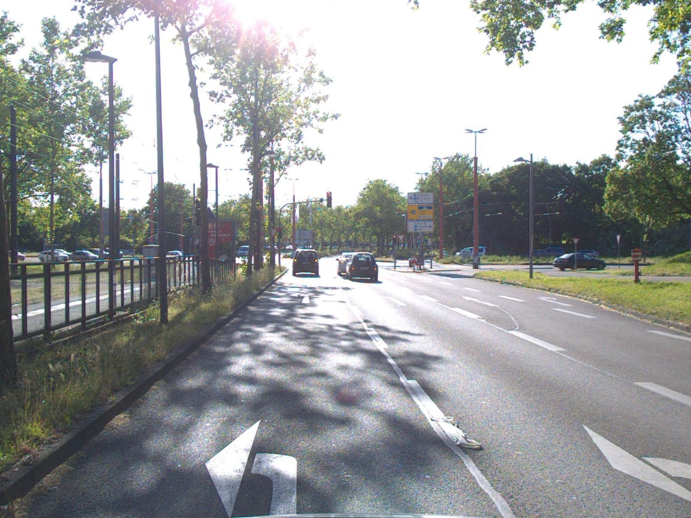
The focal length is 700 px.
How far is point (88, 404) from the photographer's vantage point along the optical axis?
5.86 meters

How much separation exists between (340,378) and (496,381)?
192cm

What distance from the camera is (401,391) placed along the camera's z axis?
7.88m

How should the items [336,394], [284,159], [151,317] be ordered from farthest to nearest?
1. [284,159]
2. [151,317]
3. [336,394]

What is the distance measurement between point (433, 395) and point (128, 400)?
127 inches

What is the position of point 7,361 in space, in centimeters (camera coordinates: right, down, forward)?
(-298, 87, 612)

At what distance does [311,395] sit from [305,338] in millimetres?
4965

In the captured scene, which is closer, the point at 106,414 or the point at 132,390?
the point at 106,414

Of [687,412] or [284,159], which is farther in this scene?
[284,159]

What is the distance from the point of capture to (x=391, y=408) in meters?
6.94

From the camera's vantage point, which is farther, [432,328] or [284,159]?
[284,159]

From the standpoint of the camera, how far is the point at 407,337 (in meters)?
13.0

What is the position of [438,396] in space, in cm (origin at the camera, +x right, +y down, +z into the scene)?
(102, 144, 768)

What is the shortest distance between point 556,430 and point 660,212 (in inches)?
1578

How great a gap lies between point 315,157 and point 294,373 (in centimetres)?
4061

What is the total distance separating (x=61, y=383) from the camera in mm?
6632

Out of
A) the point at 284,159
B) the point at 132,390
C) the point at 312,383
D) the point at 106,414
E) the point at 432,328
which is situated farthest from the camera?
the point at 284,159

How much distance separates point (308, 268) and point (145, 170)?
43.6ft

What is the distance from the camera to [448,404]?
7.29m

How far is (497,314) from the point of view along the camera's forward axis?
1844cm

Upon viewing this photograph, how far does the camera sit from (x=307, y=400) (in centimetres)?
728

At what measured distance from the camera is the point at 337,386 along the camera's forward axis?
8154mm

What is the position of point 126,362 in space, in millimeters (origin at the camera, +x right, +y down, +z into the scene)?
(-2396, 1083, 7600)
